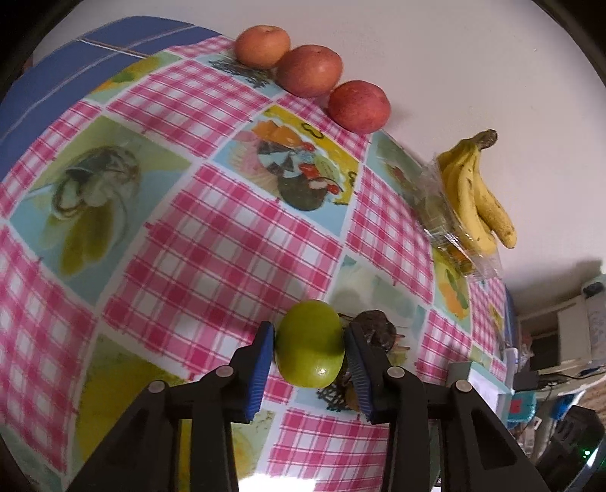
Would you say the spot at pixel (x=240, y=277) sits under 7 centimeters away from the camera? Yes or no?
No
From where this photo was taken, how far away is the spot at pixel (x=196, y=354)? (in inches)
About 4.3 inches
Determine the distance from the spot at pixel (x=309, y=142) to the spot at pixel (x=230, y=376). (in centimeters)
About 20.4 centimeters
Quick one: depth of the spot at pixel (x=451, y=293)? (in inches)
About 9.9 inches
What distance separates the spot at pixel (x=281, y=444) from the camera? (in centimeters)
About 11.4 centimeters
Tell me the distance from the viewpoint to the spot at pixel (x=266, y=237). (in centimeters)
About 15.1 centimeters
